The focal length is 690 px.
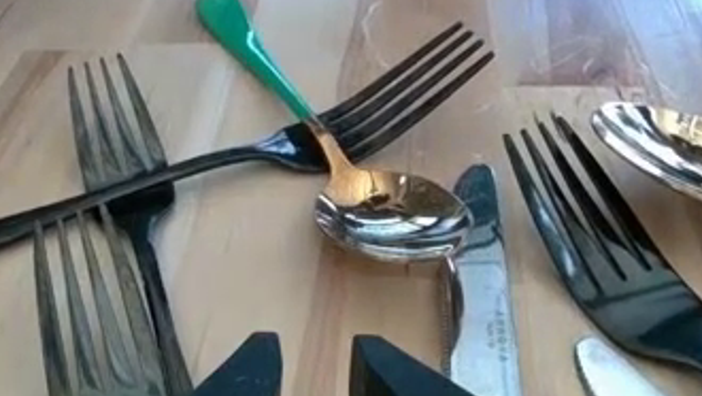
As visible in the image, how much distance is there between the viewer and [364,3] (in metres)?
0.282

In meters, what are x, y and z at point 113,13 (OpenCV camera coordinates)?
(-0.101, -0.078, 0.286)

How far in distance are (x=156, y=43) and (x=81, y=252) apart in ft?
0.357

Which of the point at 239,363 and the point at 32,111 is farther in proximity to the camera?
the point at 32,111

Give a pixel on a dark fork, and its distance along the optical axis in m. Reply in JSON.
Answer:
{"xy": [88, 320], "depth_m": 0.171}

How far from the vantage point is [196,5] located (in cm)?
28.2

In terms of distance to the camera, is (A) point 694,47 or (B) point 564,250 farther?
(A) point 694,47

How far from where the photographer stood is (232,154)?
210mm

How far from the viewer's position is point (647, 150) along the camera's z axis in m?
0.191

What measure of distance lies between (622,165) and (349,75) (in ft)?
0.303

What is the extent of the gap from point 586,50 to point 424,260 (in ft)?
0.384

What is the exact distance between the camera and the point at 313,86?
243mm

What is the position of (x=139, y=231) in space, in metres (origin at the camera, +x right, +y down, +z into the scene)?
(-0.062, 0.010, 0.194)

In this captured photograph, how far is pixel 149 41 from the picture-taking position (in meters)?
0.268

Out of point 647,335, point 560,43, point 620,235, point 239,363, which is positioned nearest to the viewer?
point 239,363

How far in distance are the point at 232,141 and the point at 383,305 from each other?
0.265 feet

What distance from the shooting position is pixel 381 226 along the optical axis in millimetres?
177

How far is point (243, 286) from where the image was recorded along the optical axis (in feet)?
0.590
